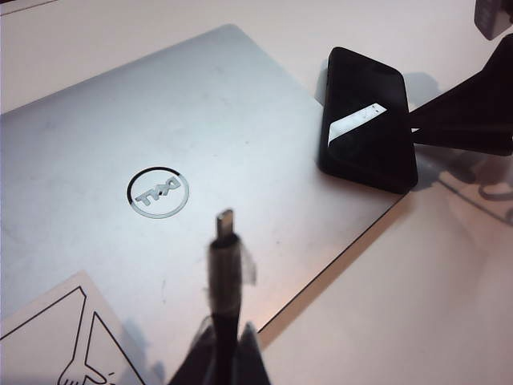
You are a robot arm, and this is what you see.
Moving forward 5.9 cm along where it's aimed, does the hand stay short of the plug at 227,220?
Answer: yes
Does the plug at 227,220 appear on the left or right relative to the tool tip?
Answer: left
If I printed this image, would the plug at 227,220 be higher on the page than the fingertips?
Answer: yes
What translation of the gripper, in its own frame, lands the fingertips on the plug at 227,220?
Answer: left: 1.7 cm, down: 5.7 cm, forward: 14.3 cm
